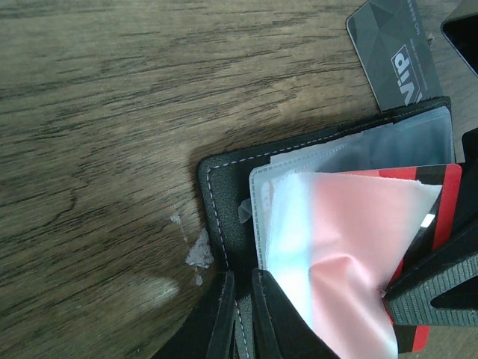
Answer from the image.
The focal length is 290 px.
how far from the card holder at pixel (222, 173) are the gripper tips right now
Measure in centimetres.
approx. 3.8 cm
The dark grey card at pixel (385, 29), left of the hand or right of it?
right
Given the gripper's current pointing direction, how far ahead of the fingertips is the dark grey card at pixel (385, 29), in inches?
approx. 3.1 in
